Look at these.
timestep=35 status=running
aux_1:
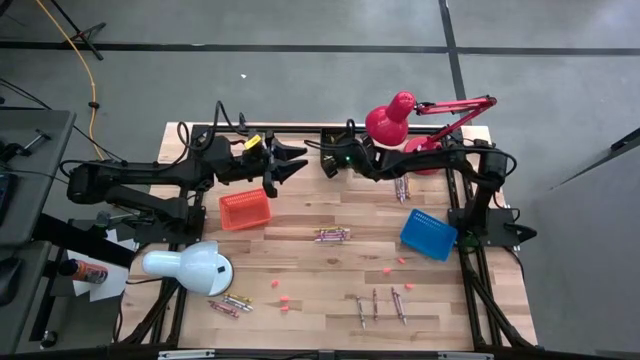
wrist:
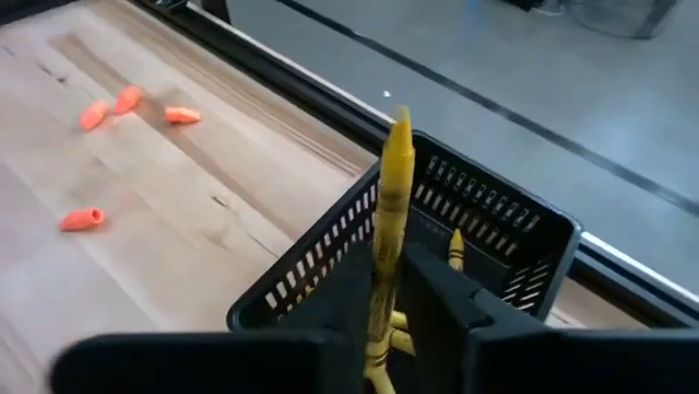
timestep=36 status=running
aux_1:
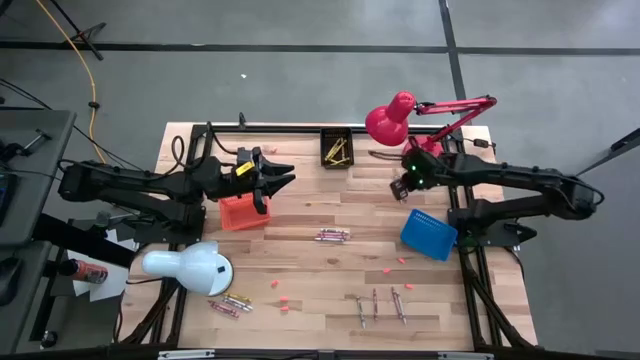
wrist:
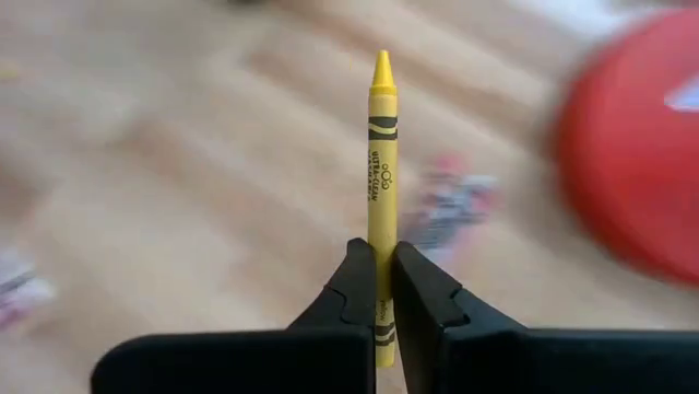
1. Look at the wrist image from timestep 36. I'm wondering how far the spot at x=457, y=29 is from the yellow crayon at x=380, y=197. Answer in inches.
That's roughly 6.6 inches.
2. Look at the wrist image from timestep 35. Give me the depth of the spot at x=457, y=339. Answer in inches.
The spot at x=457, y=339 sits about 2.5 inches away.
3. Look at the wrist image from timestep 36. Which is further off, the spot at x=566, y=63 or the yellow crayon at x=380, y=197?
I think the spot at x=566, y=63.
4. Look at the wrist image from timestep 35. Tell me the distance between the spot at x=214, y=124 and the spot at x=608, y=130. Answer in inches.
Approximately 76.0 inches.
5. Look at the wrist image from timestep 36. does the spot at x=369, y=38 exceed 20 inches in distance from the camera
no
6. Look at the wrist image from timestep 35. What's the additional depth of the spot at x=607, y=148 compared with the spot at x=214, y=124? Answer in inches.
It's 51.6 inches farther away.
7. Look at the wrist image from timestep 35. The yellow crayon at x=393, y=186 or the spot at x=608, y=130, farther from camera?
Looks like the spot at x=608, y=130.
